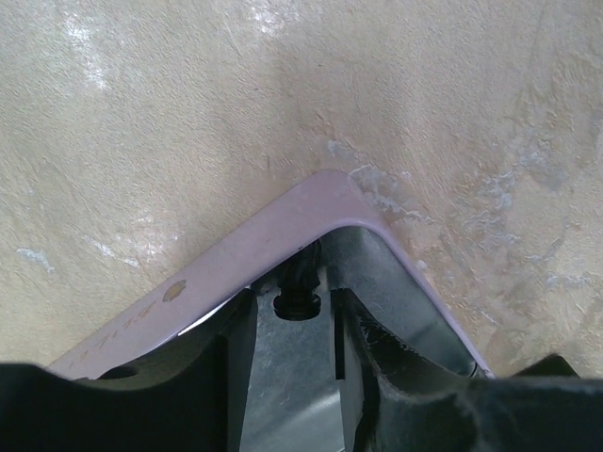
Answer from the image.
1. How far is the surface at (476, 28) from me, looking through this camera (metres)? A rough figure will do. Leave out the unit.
0.13
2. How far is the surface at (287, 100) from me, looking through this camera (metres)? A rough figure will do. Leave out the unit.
0.14
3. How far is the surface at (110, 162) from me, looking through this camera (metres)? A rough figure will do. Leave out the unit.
0.14
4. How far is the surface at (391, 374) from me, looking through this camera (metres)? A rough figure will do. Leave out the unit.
0.07
